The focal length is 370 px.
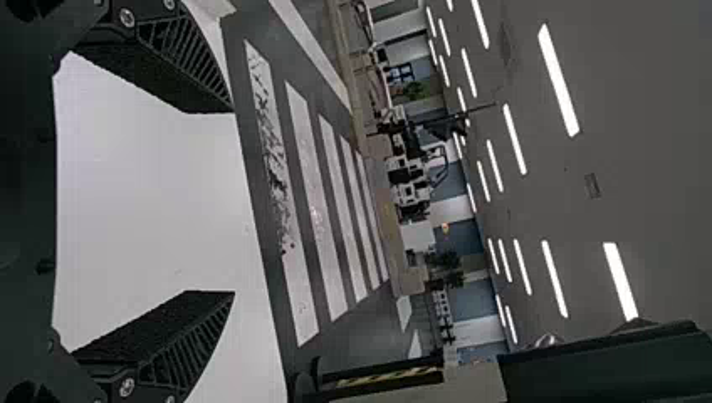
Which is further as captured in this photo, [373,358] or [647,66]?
[373,358]

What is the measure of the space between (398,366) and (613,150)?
104.20 inches

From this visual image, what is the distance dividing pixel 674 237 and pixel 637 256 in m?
0.629

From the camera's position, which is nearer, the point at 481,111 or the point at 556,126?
the point at 556,126

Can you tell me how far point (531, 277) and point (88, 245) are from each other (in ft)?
27.258

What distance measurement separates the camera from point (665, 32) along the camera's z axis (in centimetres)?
229.2

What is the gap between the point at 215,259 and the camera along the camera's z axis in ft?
1.745

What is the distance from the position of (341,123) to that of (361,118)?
140.2 cm

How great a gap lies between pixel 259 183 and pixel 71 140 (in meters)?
2.117

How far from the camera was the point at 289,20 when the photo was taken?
411.0 cm

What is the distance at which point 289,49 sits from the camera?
3860 mm

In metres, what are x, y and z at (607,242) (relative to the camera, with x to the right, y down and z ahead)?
(2.541, 0.444, 3.750)

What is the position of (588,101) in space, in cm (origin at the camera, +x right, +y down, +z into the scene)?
(215.9, -93.7, 344.5)

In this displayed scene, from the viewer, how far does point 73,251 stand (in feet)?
1.081

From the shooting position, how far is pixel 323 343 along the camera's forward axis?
2.834 meters

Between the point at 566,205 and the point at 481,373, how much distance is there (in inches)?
118.44

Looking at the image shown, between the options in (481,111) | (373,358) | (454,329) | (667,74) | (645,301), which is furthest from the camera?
(454,329)

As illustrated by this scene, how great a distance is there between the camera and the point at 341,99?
611.2cm

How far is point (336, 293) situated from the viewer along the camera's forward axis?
3431mm

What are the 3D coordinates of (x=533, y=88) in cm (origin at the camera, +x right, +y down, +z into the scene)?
(232.2, -151.6, 491.6)

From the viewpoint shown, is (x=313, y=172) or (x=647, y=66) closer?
(x=647, y=66)

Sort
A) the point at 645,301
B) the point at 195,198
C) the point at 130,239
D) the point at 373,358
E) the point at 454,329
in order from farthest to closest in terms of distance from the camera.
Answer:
the point at 454,329 → the point at 373,358 → the point at 645,301 → the point at 195,198 → the point at 130,239

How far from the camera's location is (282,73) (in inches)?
136.21
